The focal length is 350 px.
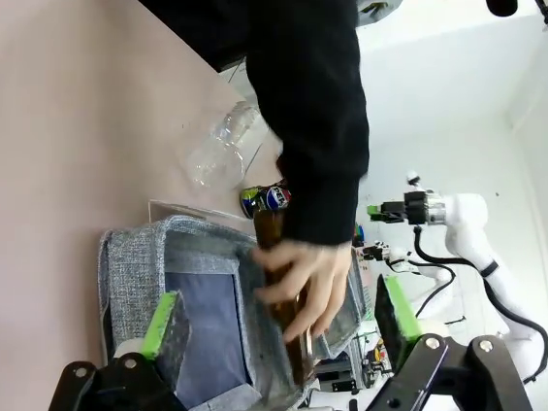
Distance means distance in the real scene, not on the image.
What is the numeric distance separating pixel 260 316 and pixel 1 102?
42.3 centimetres

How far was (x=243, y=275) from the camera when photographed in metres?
0.52

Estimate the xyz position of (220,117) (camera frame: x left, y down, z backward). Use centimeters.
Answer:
(9.3, -15.5, -60.1)

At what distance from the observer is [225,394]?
0.40 metres

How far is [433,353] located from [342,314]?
2.367 feet

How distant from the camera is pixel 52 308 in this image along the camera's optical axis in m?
0.23

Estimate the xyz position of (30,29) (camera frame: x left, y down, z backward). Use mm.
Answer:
(226, -164, -242)

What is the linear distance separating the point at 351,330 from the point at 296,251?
1.506ft

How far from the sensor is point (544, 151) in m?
2.67

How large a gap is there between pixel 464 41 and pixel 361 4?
1267 mm

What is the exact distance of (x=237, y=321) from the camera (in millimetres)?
475

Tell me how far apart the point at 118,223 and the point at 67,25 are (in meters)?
0.22

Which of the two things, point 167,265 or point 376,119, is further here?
point 376,119

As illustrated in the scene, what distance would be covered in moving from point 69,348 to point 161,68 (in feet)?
1.23

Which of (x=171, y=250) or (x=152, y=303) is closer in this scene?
(x=152, y=303)

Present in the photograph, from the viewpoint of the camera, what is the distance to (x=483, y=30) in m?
1.79

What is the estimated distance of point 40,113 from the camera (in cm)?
25.1

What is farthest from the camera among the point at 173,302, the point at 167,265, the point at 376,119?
the point at 376,119

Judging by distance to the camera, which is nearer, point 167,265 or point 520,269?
point 167,265

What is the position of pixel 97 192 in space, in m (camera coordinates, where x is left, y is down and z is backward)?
(0.165, -0.011, -0.302)

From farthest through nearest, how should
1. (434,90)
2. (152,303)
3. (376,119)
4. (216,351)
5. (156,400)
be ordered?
(376,119), (434,90), (216,351), (152,303), (156,400)

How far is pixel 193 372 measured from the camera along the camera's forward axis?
0.36 metres

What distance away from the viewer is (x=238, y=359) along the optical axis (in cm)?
44.9
